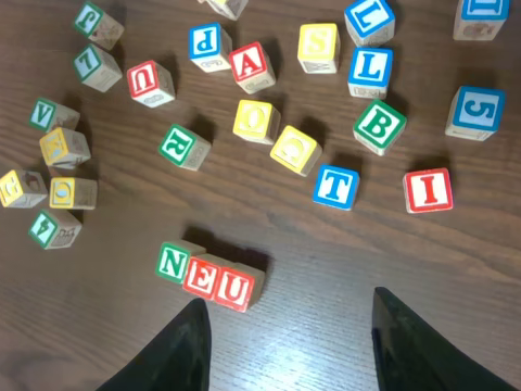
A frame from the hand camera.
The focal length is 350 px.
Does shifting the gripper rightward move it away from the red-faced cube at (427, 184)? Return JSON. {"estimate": false}
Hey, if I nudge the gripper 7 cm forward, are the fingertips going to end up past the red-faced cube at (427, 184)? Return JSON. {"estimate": false}
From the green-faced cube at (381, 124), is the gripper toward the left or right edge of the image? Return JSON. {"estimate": "left"}
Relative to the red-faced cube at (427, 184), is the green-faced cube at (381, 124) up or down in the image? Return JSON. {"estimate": "up"}
